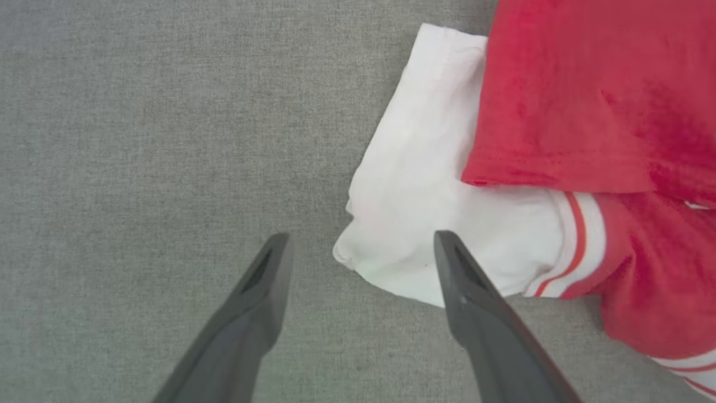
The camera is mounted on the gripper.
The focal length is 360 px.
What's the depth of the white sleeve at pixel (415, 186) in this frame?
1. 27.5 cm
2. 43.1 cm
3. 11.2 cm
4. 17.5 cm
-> 4.
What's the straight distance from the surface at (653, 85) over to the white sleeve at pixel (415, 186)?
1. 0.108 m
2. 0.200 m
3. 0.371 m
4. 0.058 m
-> 1.
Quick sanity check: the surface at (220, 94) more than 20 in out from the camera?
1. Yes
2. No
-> 2.
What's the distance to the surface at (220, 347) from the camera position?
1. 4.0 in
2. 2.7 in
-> 2.
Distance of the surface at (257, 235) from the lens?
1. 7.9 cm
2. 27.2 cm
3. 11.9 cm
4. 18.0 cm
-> 4.
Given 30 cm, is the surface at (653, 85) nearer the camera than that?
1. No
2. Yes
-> 2.
